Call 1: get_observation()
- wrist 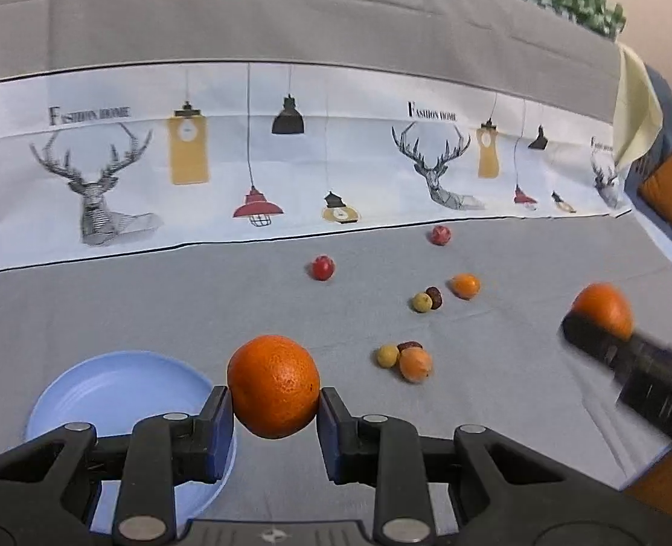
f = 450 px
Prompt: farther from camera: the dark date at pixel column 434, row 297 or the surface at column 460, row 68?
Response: the surface at column 460, row 68

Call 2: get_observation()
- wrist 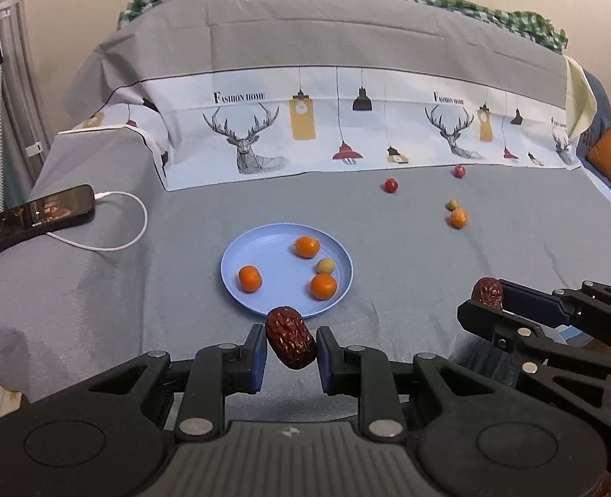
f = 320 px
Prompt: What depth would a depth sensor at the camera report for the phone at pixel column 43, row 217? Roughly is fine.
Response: 30 cm

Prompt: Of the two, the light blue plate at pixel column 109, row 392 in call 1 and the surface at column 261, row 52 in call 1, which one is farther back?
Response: the surface at column 261, row 52 in call 1

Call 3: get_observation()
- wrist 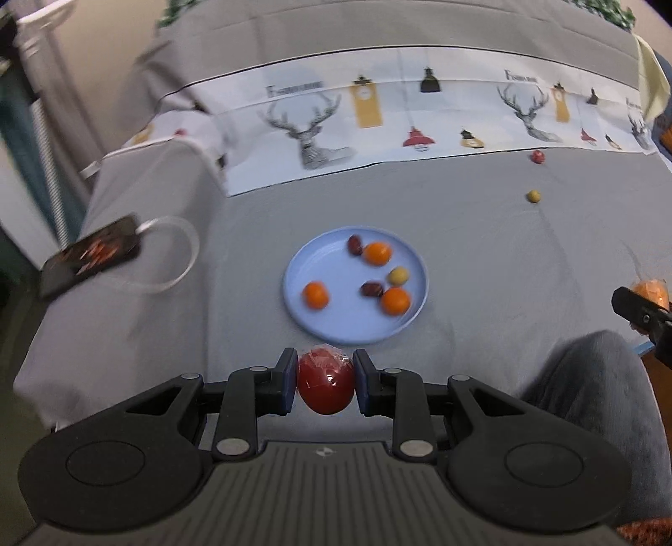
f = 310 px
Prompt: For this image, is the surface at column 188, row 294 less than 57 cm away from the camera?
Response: yes

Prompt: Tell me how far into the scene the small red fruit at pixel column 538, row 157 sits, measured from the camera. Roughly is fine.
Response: 56 cm

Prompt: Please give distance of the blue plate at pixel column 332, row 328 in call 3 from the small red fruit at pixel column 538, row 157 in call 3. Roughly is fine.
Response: 62 cm

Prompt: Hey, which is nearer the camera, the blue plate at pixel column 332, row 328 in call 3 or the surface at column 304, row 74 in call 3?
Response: the blue plate at pixel column 332, row 328 in call 3

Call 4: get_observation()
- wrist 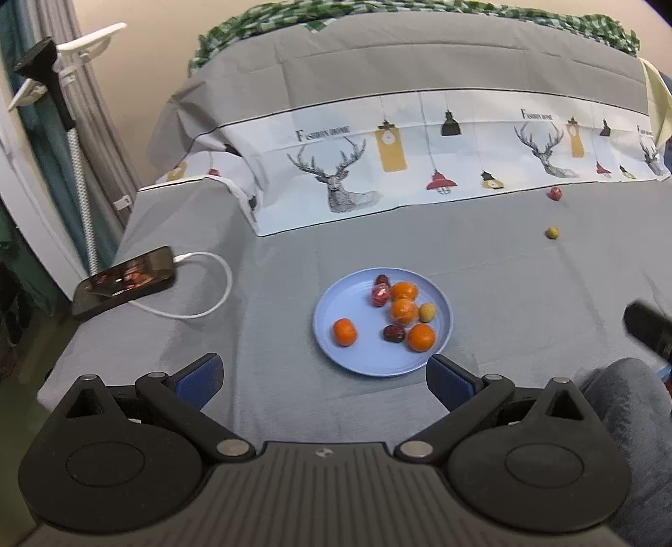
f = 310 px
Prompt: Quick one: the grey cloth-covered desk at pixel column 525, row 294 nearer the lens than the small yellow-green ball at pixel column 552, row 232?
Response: yes

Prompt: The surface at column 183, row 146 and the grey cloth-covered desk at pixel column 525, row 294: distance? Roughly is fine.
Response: 83 cm

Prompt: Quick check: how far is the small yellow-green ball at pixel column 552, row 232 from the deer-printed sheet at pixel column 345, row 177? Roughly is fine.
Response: 48 cm

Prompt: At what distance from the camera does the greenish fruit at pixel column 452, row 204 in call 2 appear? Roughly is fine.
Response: 65 cm

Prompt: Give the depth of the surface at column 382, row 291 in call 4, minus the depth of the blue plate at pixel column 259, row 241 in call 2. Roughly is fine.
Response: -7 cm

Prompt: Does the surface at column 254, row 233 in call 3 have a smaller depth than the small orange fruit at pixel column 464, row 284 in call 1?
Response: yes

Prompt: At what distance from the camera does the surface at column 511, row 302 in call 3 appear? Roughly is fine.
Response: 39 cm

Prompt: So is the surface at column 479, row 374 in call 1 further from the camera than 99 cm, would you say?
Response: no

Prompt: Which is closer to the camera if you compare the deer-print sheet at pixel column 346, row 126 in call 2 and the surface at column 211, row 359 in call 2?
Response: the surface at column 211, row 359 in call 2

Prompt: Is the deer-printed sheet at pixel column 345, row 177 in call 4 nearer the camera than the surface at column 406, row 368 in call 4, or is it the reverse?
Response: the surface at column 406, row 368 in call 4

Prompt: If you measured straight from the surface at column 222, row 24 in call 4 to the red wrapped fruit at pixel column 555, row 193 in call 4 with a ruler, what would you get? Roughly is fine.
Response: 97 cm

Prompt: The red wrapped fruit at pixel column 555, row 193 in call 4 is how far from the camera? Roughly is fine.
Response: 58 cm

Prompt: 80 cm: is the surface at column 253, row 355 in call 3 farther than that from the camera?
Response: no

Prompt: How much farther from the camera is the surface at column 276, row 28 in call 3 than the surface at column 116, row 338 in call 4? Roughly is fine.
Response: 22 cm

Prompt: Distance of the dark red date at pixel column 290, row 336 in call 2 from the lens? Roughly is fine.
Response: 14 cm

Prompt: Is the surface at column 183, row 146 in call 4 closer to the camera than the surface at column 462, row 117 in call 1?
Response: yes

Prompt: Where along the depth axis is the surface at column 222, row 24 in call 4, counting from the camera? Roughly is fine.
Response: 60 cm

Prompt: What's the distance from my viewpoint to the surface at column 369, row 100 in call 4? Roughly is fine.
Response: 64 cm

